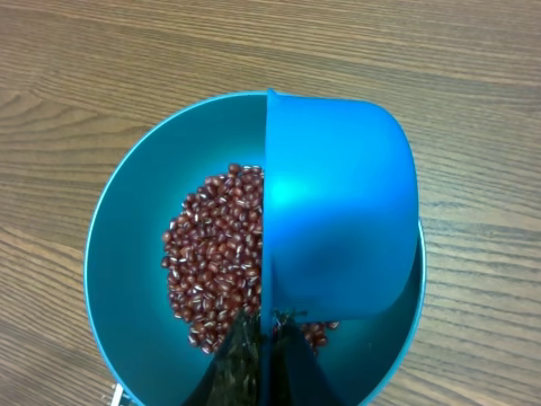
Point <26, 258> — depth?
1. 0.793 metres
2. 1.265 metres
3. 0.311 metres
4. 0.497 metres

3. 0.311 metres

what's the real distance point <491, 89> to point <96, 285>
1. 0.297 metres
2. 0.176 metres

1. 0.297 metres

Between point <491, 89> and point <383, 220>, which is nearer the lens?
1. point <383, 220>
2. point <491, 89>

1. point <383, 220>

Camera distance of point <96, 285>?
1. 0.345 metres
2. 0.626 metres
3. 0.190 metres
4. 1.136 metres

3. 0.190 metres

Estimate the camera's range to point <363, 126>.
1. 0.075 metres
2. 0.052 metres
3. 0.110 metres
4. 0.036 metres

3. 0.110 metres

